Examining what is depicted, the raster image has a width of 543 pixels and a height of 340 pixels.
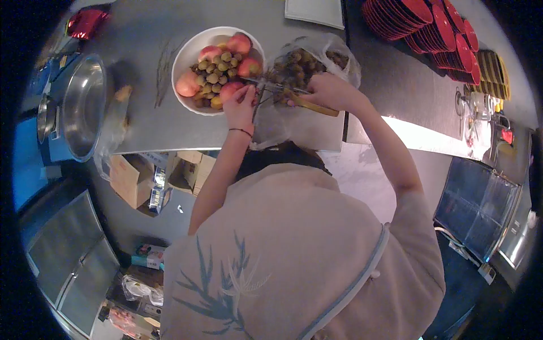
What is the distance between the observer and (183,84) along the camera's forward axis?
13.65 inches

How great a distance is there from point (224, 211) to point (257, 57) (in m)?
0.362

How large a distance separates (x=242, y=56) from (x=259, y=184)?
1.045 ft

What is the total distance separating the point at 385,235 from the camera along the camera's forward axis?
0.567 feet

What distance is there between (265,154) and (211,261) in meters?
0.351

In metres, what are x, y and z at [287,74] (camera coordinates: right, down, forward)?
(0.022, -0.236, 0.387)

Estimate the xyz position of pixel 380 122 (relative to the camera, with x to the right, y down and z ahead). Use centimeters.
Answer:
(18.2, -8.5, 26.4)

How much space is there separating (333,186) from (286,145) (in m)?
0.190

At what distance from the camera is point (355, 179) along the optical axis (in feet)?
4.846

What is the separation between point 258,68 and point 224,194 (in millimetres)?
298

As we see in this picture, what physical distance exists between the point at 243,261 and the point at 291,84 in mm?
388

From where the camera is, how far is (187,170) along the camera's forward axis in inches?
46.96

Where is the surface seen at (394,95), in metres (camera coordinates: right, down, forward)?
(0.426, -0.276, 0.492)

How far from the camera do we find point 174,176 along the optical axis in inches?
41.61

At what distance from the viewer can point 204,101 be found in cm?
40.8

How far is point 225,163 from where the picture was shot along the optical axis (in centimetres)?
32.4

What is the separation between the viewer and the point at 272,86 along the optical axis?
38.0 cm

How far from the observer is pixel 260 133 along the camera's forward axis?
41.5 cm
